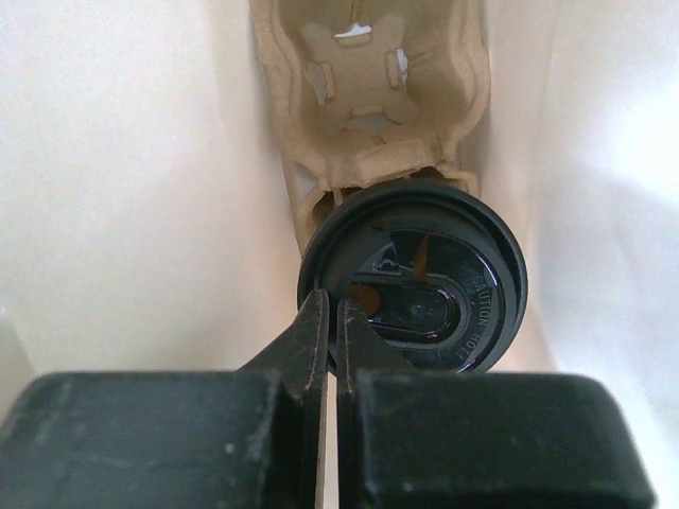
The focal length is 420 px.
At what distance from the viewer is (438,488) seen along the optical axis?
2.9 centimetres

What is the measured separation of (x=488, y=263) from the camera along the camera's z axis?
5.49 inches

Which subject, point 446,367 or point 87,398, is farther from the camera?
point 446,367

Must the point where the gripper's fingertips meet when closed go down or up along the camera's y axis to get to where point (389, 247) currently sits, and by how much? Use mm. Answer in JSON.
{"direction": "up", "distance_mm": 20}

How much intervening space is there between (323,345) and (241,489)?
6.5cm

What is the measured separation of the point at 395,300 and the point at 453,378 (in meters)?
0.11

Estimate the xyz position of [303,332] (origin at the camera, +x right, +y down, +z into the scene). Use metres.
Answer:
(-0.009, 0.019, 0.101)

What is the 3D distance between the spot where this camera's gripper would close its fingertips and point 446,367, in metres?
0.05

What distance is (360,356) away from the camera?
0.09 m

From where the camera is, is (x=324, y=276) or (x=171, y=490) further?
(x=324, y=276)

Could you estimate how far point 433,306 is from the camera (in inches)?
5.79

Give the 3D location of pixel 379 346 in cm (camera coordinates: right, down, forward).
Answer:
(0.9, 2.1, 9.3)

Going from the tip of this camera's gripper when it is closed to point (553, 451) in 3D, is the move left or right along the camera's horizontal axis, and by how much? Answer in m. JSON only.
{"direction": "right", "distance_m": 0.019}

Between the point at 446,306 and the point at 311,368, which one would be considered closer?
the point at 311,368

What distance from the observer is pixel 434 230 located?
13.7 cm

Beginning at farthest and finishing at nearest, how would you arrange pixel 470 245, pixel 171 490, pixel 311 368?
1. pixel 470 245
2. pixel 311 368
3. pixel 171 490

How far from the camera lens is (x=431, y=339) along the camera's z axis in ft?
0.49

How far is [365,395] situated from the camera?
3.6 cm

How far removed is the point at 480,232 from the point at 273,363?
9.0 centimetres

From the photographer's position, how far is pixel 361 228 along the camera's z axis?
0.463ft

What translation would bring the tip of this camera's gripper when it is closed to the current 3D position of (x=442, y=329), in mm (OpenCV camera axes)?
(39, 9, 0)

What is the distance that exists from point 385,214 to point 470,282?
0.122 feet

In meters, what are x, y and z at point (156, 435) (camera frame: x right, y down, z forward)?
(-0.014, 0.014, 0.031)

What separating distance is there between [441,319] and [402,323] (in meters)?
0.01

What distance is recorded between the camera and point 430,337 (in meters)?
0.15

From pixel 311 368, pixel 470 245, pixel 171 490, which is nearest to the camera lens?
pixel 171 490

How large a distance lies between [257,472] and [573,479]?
0.077 ft
